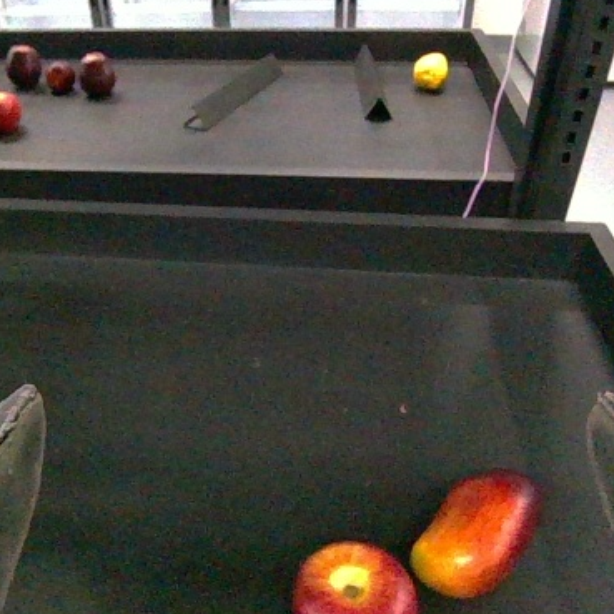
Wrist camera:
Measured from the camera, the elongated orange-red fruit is 462 millimetres away.
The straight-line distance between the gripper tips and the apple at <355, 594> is 368 millimetres.
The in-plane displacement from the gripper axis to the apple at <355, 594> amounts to 50 millimetres right and 318 millimetres down.
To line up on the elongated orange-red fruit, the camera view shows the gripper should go down.
